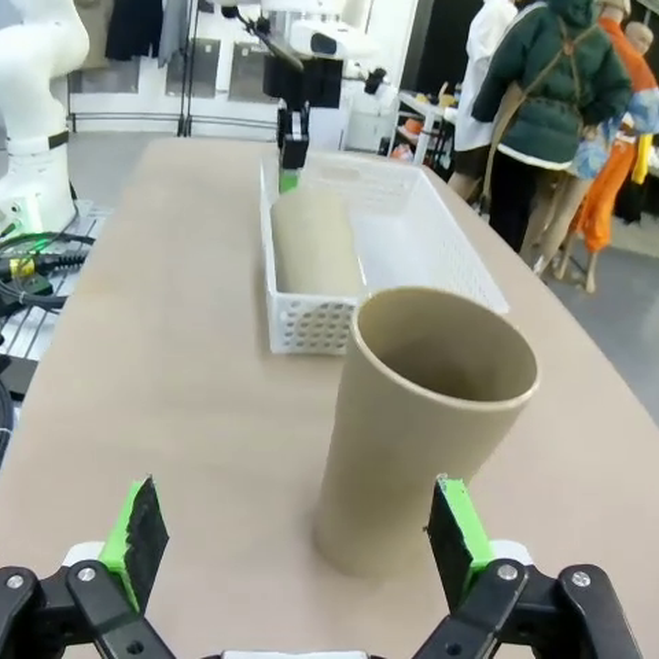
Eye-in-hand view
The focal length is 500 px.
<question>In the real world, how wide is the upright tan cup at pixel (424,426) (millimeters)?</question>
<answer>72</answer>
